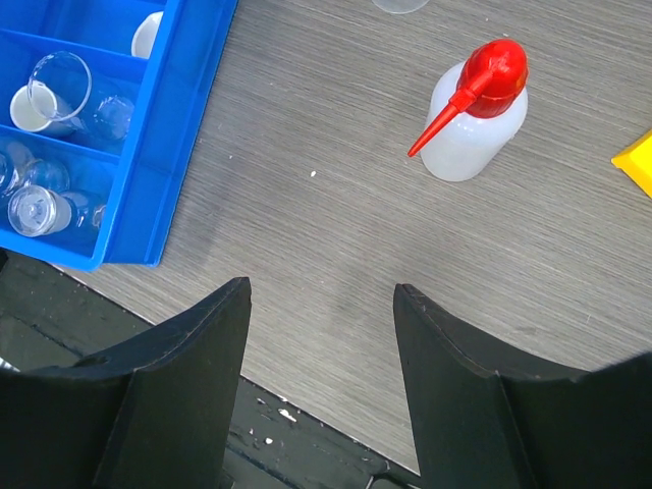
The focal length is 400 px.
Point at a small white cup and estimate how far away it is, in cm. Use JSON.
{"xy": [144, 40], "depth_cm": 36.5}
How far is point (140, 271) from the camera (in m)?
0.38
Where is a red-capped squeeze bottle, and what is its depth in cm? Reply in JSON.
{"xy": [479, 102], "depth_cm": 21.5}
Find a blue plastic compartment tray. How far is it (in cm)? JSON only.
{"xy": [139, 175], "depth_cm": 31.2}
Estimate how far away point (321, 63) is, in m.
0.37
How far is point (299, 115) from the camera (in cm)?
36.6
